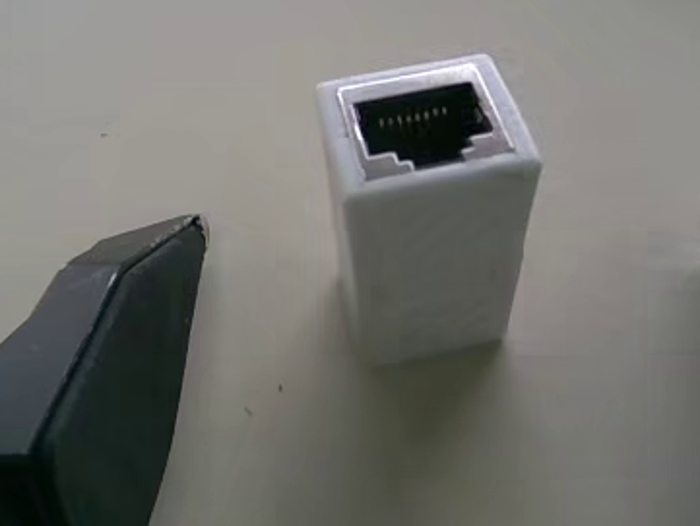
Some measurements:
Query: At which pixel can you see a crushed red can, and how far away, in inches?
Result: Crushed red can not visible.
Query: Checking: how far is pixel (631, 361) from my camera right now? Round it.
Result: About 4 inches.
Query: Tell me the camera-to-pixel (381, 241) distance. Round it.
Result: About 3 inches.
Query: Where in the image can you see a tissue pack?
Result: Tissue pack not found.
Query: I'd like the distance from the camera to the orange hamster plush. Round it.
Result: Not in this picture.
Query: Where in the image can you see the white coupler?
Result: (429, 202)
